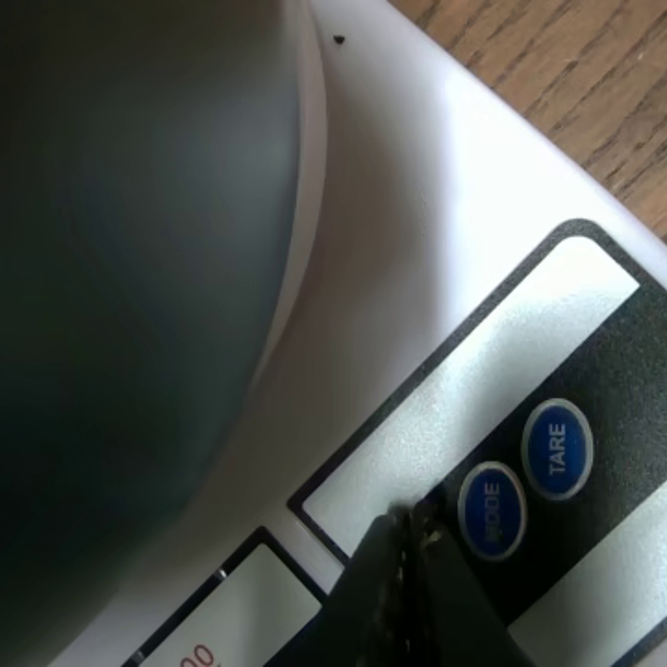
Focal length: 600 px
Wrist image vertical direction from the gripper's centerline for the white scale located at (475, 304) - up
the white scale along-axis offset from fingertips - 2 centimeters
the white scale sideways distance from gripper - 1 centimeter right
